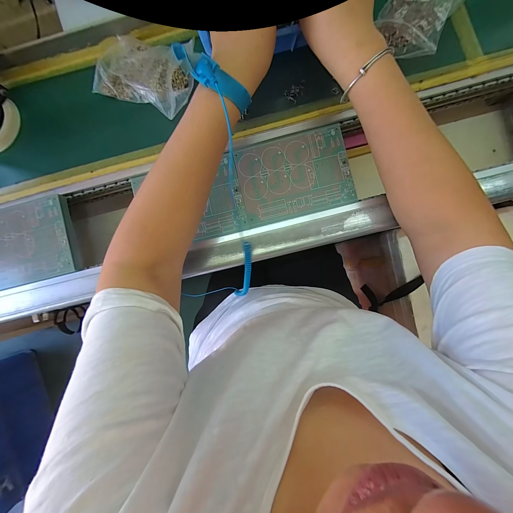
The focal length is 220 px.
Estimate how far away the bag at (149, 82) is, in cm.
32.7
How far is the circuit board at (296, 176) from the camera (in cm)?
33.5
